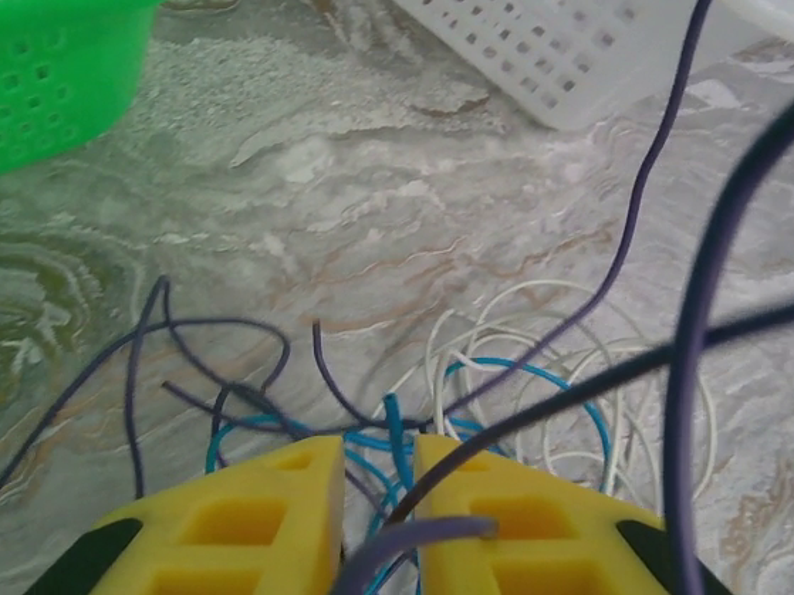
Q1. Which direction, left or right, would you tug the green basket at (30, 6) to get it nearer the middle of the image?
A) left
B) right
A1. B

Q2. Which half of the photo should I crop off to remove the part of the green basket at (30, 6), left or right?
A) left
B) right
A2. A

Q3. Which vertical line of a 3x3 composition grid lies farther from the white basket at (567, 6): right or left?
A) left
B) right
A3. A

